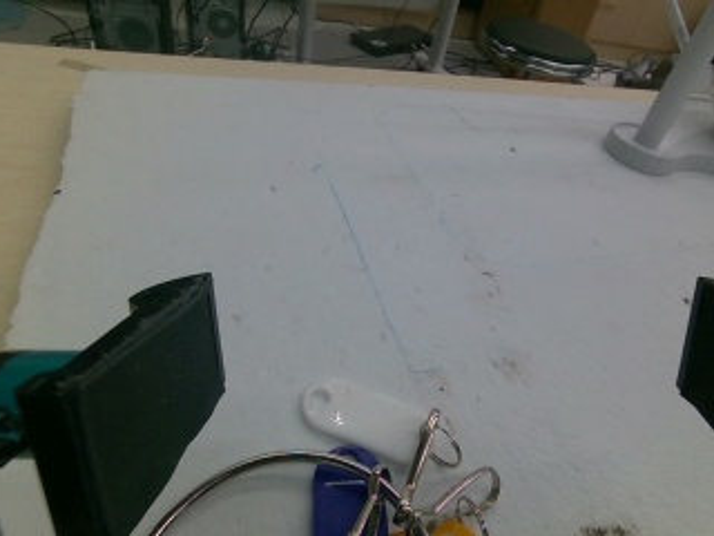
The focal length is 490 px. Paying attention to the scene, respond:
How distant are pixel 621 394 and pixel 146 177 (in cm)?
24.9

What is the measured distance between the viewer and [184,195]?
0.824 ft

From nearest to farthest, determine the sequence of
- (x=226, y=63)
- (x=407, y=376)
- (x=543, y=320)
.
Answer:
(x=407, y=376), (x=543, y=320), (x=226, y=63)

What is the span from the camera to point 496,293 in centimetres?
23.1

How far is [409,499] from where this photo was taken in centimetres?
14.6

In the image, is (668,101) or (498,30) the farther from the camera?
(498,30)

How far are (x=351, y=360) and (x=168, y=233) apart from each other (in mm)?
106

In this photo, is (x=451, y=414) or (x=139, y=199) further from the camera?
(x=139, y=199)

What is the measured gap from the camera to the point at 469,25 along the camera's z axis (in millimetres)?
2517

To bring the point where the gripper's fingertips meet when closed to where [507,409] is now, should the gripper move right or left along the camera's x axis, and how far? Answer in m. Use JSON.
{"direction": "right", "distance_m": 0.039}

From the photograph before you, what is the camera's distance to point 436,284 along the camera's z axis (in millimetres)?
230

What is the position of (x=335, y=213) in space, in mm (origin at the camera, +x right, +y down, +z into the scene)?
(-11, -29, 259)

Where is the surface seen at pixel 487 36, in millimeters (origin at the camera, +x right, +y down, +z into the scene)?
(348, -615, 1259)

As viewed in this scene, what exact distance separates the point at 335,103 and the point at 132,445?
31.7 centimetres

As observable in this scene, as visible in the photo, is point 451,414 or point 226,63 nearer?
point 451,414

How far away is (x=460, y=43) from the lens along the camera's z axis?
2.479 meters

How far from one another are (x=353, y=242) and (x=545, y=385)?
112 millimetres

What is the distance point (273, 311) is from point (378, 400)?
0.192 ft

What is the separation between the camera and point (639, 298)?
0.802 feet

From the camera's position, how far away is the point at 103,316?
19.3 centimetres

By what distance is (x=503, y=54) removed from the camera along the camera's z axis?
121.3 centimetres

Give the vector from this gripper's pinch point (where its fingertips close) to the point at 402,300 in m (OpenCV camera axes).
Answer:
(0.001, 0.007, 0.108)

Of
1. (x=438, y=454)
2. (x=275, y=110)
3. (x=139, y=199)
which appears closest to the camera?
(x=438, y=454)

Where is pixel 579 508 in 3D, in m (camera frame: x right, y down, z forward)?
(0.077, 0.083, 0.160)

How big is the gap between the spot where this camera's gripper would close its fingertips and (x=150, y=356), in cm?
6.5

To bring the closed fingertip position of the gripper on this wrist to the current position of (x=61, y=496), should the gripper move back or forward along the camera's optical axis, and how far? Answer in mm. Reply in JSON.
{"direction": "back", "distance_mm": 53}

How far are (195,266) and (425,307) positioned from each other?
0.102 meters
